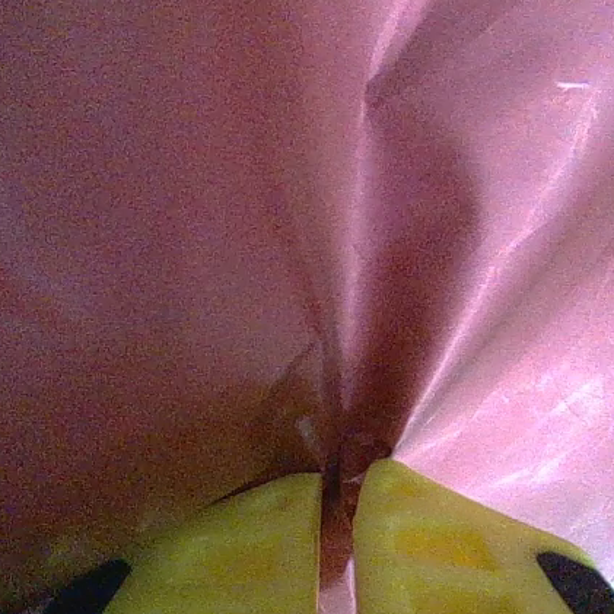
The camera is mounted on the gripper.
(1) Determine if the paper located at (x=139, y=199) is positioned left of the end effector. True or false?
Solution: True.
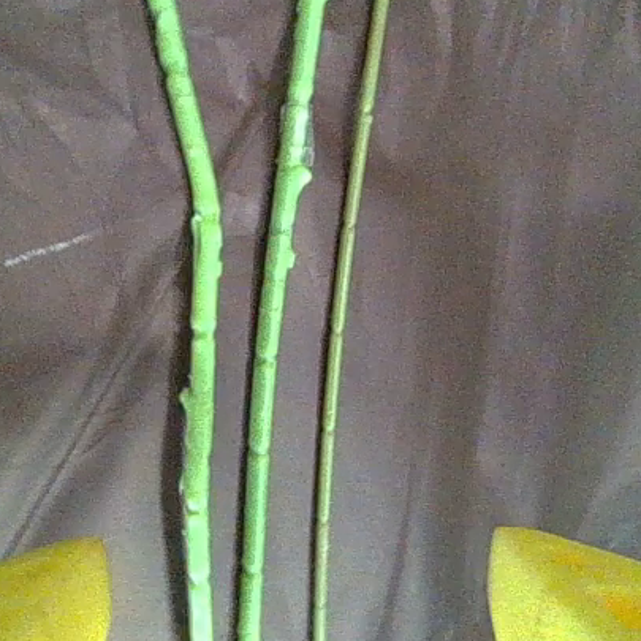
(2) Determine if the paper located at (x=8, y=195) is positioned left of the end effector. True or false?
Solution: True.
